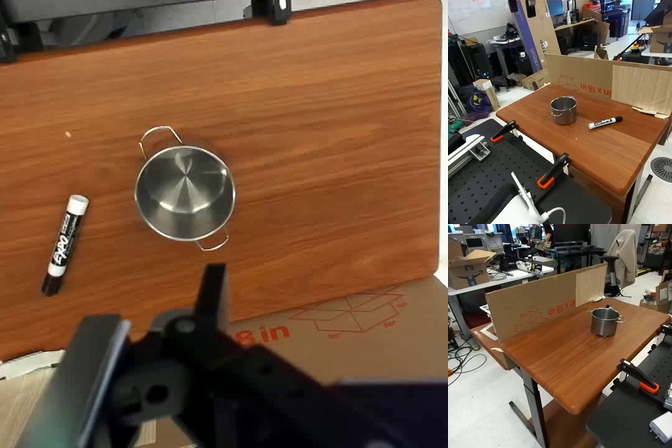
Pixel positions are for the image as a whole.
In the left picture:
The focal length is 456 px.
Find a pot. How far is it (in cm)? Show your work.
Position in the image: (185, 214)
Edge pixels: (136, 180), (235, 190)
Size in the image = sqrt((235 - 136)**2 + (190 - 180)**2) = 100 px
True size ~ 10.0 cm
Depth = focal length * true size / size in the image = 456 * 10.0 / 100 = 45.6 cm
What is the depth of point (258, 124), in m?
0.48
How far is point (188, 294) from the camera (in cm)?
54.3
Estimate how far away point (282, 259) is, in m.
0.55
